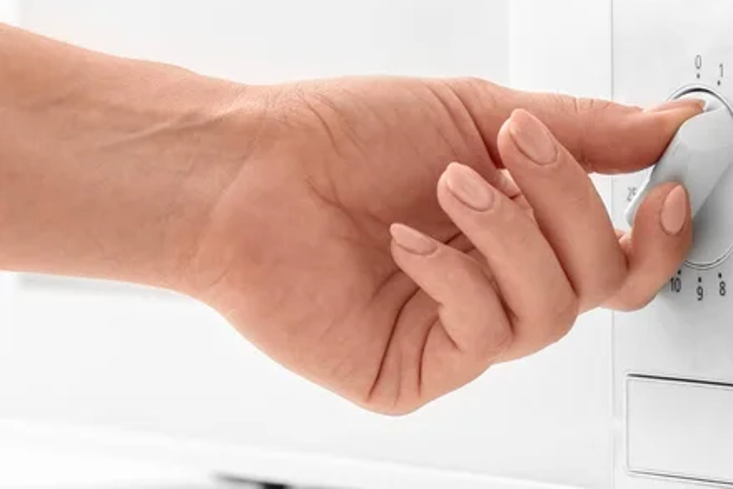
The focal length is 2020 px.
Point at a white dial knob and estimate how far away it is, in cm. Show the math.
Position in the image: (708, 179)
Edges: (707, 90), (710, 267)
Span in the image = √((710 - 707)² + (267 - 90)²) = 177 px
Actual span ≈ 4.8 cm
Depth = focal length · actual span / span in the image = 2020 · 4.8 / 177 = 54.8 cm
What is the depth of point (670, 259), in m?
0.554
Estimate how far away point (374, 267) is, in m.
0.602
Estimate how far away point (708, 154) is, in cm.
54.7
